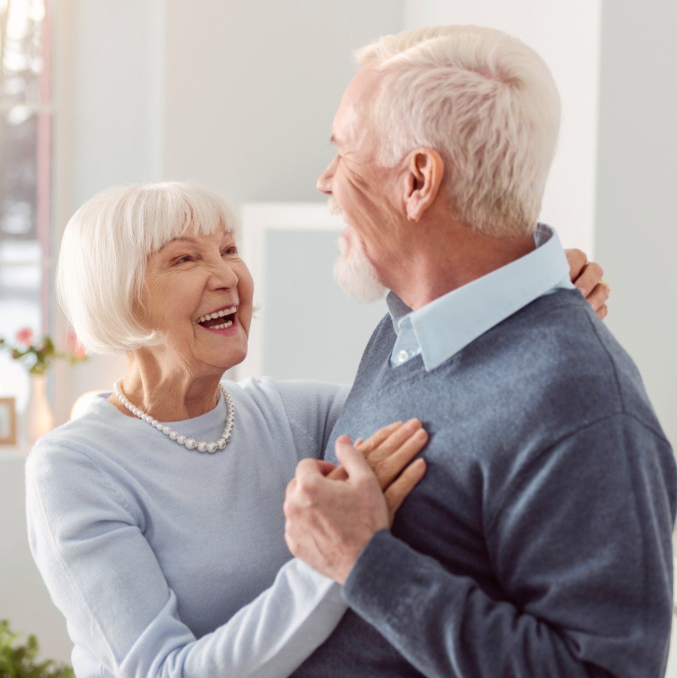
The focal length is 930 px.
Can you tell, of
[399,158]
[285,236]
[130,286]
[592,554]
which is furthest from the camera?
[285,236]

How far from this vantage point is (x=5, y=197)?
409 centimetres

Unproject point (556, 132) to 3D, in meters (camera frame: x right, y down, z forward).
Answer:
(0.29, -0.27, 1.22)

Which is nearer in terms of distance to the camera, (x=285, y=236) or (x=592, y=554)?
(x=592, y=554)

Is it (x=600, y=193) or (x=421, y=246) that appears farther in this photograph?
(x=600, y=193)

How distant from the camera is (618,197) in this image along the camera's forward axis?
111 inches

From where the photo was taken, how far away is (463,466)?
1091 mm

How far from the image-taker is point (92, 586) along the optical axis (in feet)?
4.05

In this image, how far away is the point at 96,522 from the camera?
1.27 meters

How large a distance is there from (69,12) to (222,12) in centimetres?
79

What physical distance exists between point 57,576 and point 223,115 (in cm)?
276

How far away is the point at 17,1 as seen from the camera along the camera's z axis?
4.06 meters

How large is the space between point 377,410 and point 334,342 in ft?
7.41

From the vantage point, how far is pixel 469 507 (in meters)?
1.10

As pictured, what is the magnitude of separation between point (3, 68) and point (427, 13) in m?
1.85

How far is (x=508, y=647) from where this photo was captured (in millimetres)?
990

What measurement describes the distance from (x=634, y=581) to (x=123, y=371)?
10.6ft

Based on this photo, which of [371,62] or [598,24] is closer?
[371,62]

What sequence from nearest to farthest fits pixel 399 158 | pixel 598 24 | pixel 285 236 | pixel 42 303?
pixel 399 158 → pixel 598 24 → pixel 285 236 → pixel 42 303

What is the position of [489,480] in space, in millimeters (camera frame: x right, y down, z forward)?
(171, 160, 1061)

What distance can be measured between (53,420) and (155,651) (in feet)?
10.0

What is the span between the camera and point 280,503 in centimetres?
148

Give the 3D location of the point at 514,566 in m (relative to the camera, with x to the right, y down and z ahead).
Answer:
(0.20, 0.25, 1.05)
